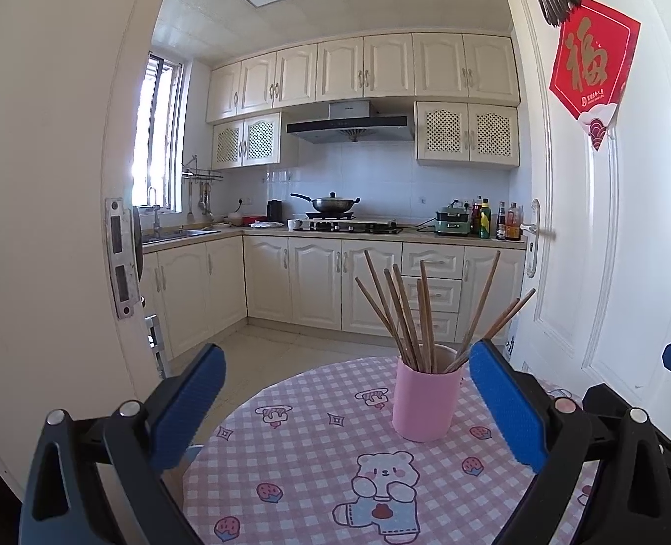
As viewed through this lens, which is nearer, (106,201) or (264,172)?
(106,201)

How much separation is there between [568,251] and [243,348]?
1.932 metres

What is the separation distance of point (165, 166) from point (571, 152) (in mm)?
2609

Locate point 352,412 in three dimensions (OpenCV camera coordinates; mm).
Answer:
(23, 198, 400)

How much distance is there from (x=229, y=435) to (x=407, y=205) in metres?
2.223

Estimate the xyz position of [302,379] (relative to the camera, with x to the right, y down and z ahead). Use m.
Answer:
(-0.056, 0.178, 0.485)

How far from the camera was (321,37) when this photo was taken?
1.837 meters

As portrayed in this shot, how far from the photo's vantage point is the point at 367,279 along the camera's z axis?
2.005 meters

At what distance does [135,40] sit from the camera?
224 millimetres

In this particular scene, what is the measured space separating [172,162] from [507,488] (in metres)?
2.714

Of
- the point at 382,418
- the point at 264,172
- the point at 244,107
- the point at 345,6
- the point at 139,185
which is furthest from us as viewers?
the point at 264,172

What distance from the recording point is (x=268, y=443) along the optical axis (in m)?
0.332

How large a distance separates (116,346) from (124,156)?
0.721ft

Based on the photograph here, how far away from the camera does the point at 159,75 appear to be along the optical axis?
1.779 meters

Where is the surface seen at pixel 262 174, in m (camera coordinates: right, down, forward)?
(-0.679, -0.901, 2.671)

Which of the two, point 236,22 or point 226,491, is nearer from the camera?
point 226,491

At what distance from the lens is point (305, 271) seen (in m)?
2.142

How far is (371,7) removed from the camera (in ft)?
4.595

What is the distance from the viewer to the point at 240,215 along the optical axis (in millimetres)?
2721

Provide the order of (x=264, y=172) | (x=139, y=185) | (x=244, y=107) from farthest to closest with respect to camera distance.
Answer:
(x=264, y=172), (x=244, y=107), (x=139, y=185)

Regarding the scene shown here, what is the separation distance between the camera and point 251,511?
0.226 metres

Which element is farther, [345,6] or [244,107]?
[244,107]

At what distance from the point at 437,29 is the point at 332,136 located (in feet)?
3.849
